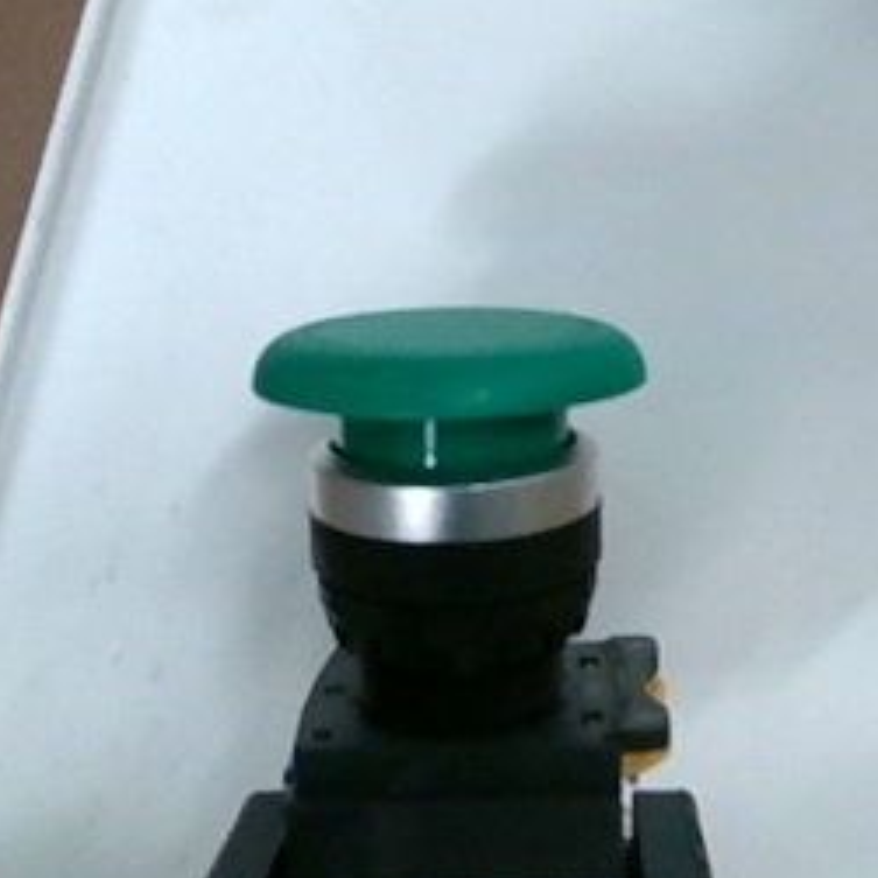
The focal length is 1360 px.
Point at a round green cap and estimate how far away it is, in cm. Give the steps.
Position in the image: (449, 372)
Opposite edges: (264, 397), (613, 397)
Apparent size = 613 - 264 = 349 px
True size ≈ 3.6 cm
Depth = focal length · true size / apparent size = 1360 · 3.6 / 349 = 14.0 cm
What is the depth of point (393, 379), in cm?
13.4
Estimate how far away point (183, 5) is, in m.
0.21
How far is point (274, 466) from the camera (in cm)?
23.2
